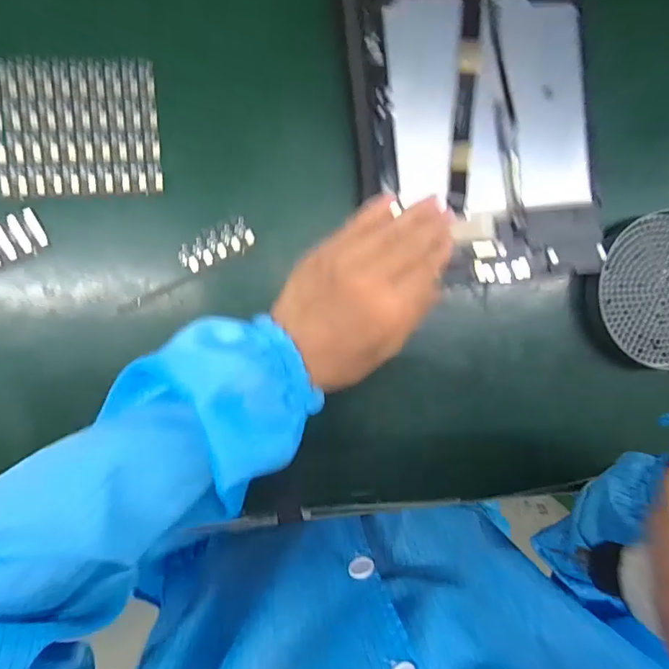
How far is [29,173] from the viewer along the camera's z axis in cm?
29.2

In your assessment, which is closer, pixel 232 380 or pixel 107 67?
pixel 232 380

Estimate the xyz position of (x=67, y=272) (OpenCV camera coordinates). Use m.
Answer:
(-0.169, -0.039, 0.298)

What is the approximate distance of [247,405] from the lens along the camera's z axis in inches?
8.92

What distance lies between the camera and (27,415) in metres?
0.296

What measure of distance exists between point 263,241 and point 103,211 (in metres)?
0.102

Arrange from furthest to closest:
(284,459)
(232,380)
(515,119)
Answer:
(515,119), (284,459), (232,380)

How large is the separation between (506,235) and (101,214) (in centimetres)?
26.3

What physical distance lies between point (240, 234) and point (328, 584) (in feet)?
0.833

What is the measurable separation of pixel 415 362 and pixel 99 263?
219 millimetres

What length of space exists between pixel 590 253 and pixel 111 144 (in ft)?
1.062

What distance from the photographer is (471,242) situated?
11.12 inches

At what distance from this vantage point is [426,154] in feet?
0.913

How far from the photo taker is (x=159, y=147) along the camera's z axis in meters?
0.297

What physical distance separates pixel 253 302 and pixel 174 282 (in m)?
0.052

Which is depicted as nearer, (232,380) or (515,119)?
(232,380)

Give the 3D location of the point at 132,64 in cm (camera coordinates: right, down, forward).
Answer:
(-12.6, -17.1, 29.3)

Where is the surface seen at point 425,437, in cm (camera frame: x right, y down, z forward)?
(6.6, 7.5, 31.1)

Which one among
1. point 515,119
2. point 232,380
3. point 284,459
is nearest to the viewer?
point 232,380

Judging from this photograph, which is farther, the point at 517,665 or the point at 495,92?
the point at 495,92

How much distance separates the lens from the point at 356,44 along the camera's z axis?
278mm

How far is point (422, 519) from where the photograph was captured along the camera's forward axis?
1.219 ft

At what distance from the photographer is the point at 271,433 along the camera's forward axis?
0.241 metres
